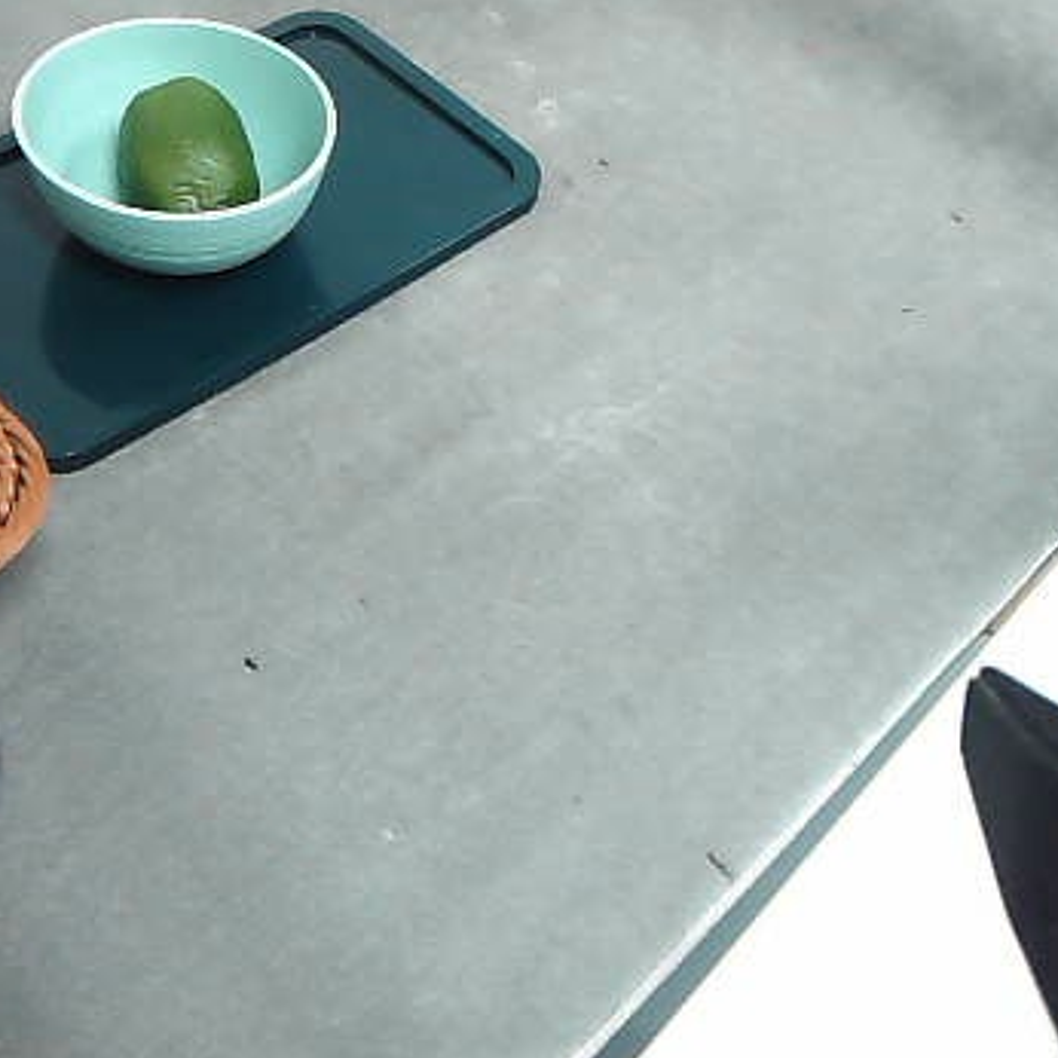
Input: To get the dark tray at [99, 350] out of the picture by the longest sideways route, do I slide it left or right?
Output: Right.
Input: Counting pixel columns from the left edge, does the teal bowl at [71, 96] come before the middle column?
Output: Yes.
